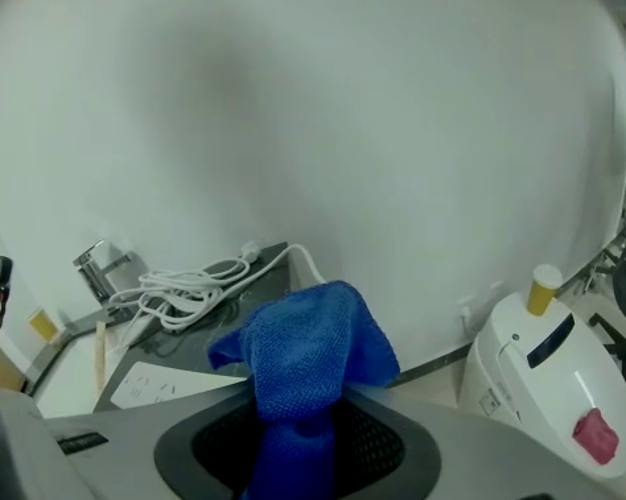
how about the blue cloth near (301, 377), is it farther than 4 centimeters from the camera
Format: JSON

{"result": true}

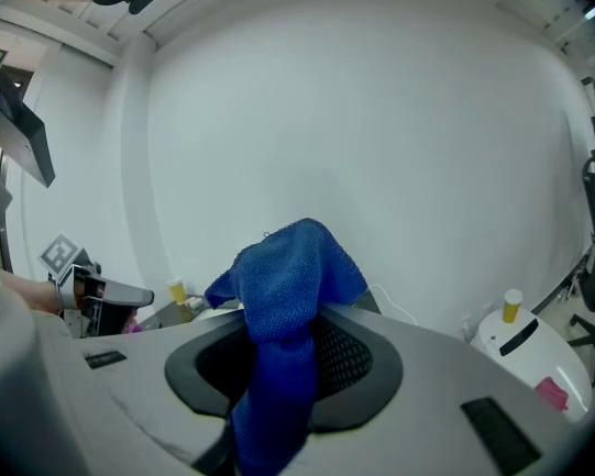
how about the cloth near (286, 324), is it farther than 20 centimeters from the camera
Format: JSON

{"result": false}

